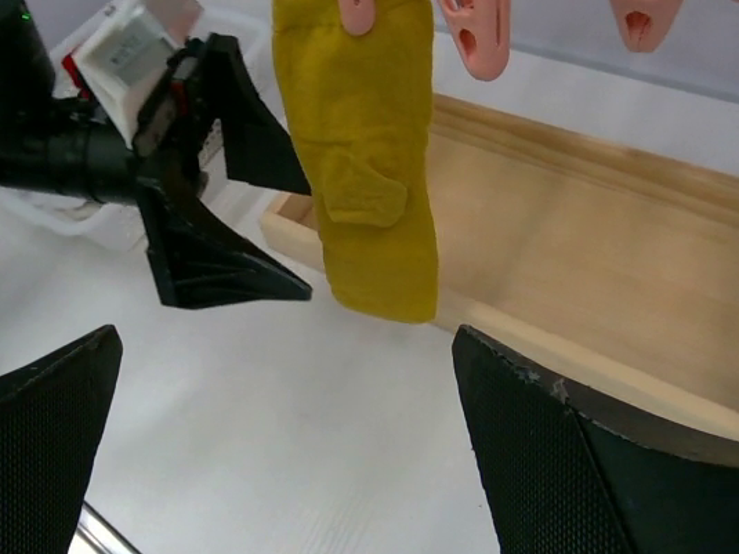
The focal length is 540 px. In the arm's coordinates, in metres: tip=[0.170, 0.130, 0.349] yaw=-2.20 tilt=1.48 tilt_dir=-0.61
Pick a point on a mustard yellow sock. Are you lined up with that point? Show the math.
Mustard yellow sock: at (358, 97)
Going straight down, the gripper lands at: (363, 529)
Gap right in the image: about 0.027 m
Gap up in the image: about 0.128 m
Image right, in the arm's axes = (cos(yaw), sin(yaw)) = (cos(-2.20), sin(-2.20)) = (-0.589, -0.808)
Image up, in the arm's axes = (-sin(yaw), cos(yaw)) = (0.808, -0.589)
Move = gap right * image right + gap up * image up = 0.027 * (-0.589, -0.808) + 0.128 * (0.808, -0.589) = (0.088, -0.097) m
Goal = tip + move = (0.170, 0.130) + (0.088, -0.097) = (0.258, 0.033) m
Distance to move = sqrt(0.088^2 + (-0.097)^2) = 0.131 m
Lined up (within 0.02 m)? 0.131 >= 0.02, so no
